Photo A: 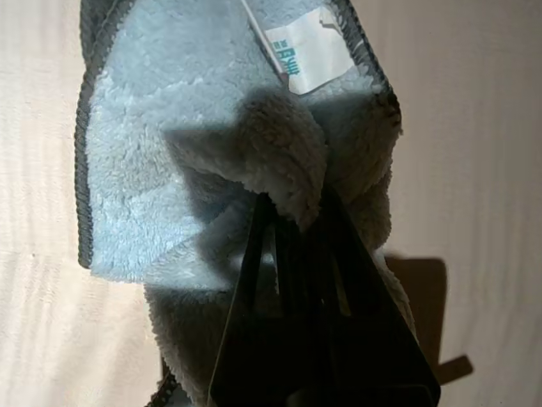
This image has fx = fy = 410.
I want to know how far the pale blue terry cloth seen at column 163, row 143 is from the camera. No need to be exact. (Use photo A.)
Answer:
15 cm
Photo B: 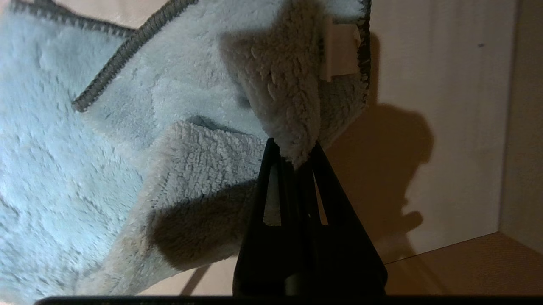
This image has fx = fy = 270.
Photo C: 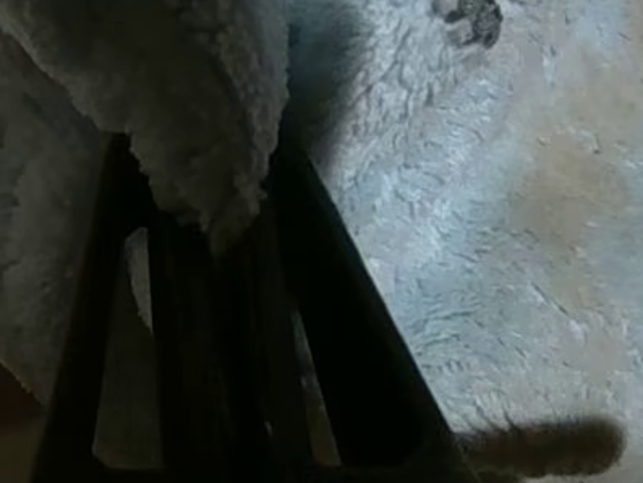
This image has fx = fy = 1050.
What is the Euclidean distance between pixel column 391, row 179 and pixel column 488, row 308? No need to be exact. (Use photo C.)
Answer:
3 cm
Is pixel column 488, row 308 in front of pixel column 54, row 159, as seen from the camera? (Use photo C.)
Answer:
nope
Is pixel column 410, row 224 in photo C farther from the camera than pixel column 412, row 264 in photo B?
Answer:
nope
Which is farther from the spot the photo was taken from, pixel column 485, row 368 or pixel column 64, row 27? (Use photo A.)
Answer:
pixel column 485, row 368
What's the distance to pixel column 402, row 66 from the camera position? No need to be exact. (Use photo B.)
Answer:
17 cm
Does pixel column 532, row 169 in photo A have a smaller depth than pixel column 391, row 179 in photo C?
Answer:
nope
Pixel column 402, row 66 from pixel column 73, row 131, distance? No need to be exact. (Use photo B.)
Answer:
20 cm
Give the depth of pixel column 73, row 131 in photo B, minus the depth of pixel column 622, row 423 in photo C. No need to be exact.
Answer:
-3 cm
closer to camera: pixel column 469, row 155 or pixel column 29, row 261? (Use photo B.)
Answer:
pixel column 29, row 261
